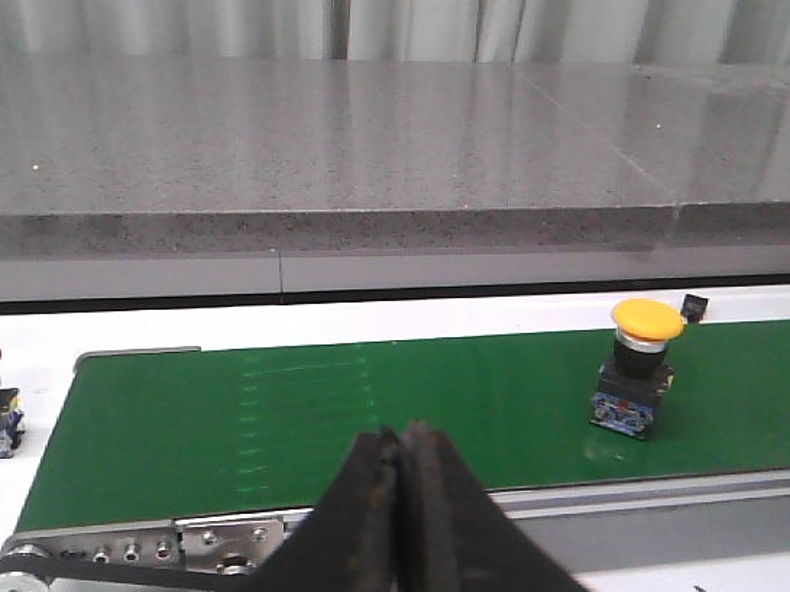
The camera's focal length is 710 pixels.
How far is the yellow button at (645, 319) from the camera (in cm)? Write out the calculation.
Physical span ~ 3.8 cm
Opposite edges: (614, 319), (682, 319)
Apparent span = 682 - 614 = 68 px
Distance from the camera = focal length * physical span / apparent span = 710 * 3.8 / 68 = 39.7 cm
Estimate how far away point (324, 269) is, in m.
0.667
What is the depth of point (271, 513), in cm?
35.9
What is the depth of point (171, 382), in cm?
44.9
